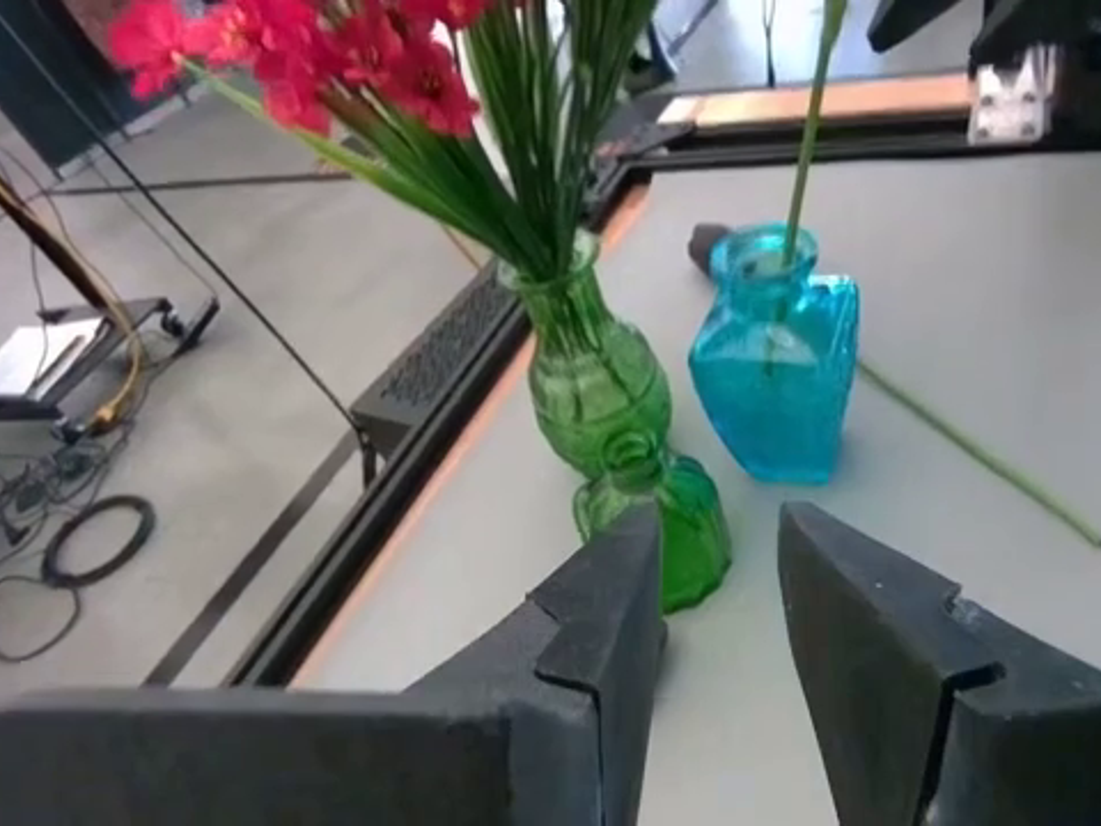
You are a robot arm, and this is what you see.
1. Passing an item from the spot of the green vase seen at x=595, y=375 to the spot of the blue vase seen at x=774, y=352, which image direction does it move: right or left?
right
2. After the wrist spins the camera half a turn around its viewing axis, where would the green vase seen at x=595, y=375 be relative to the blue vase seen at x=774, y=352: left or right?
right
